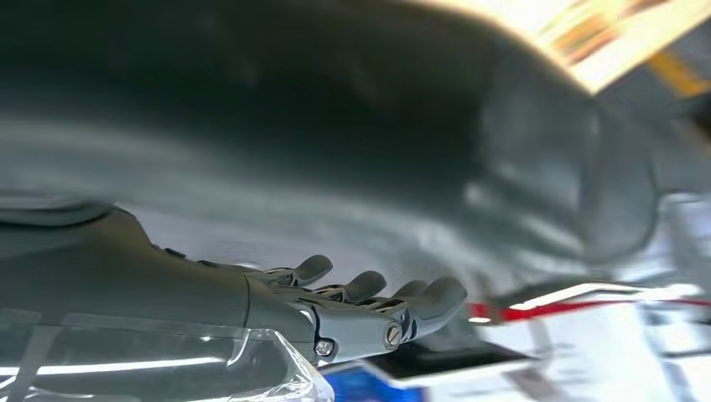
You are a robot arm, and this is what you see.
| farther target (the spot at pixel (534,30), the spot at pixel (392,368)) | spot at pixel (392,368) |
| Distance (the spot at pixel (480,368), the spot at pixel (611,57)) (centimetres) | 74.9 |
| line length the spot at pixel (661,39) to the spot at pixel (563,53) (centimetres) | 10.0 |
